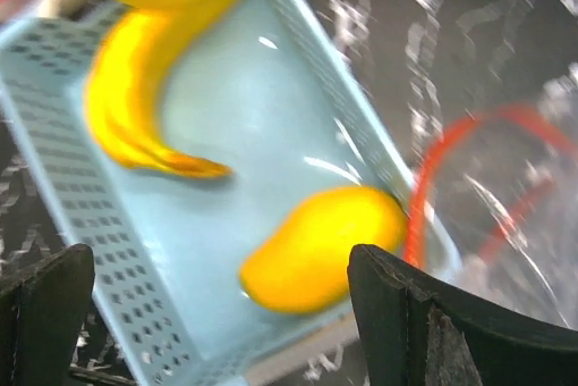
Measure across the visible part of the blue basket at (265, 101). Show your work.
Actual size ≈ 21.2 cm
Opposite edges: (65, 240), (361, 91)
Apparent size = √((361 - 65)² + (240 - 91)²) = 331 px
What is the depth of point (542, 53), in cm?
31.1
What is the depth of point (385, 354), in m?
0.12
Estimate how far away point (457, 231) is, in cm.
32.1
